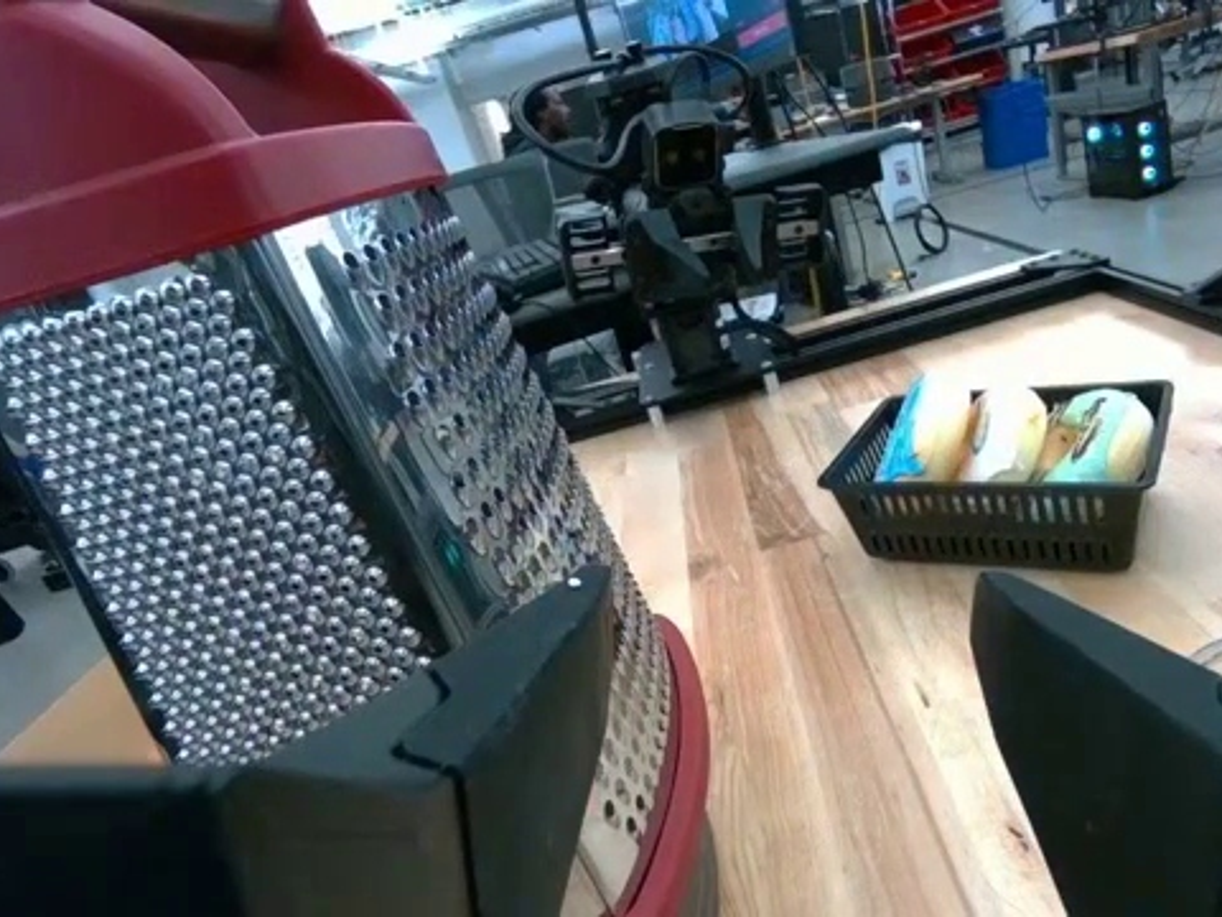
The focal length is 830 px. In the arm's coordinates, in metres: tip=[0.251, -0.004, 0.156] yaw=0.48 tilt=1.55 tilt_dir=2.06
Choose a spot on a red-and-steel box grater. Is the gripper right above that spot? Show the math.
Red-and-steel box grater: pixel (286, 436)
Where the gripper would land: below the picture
Gap right in the picture ≈ -0.088 m
Gap up in the picture ≈ 0.052 m
Picture right, in the arm's axes = (cos(yaw), sin(yaw)) = (cos(0.48), sin(0.48)) = (0.887, 0.462)
Picture up, in the arm's axes = (-sin(yaw), cos(yaw)) = (-0.462, 0.887)
Move = gap right * picture right + gap up * picture up = -0.088 * (0.887, 0.462) + 0.052 * (-0.462, 0.887) = (-0.102, 0.005) m
Goal = tip + move = (0.251, -0.004) + (-0.102, 0.005) = (0.149, 0.001) m
Distance to move = sqrt((-0.102)^2 + 0.005^2) = 0.102 m
Lined up (within 0.02 m)? 0.102 >= 0.02, so no
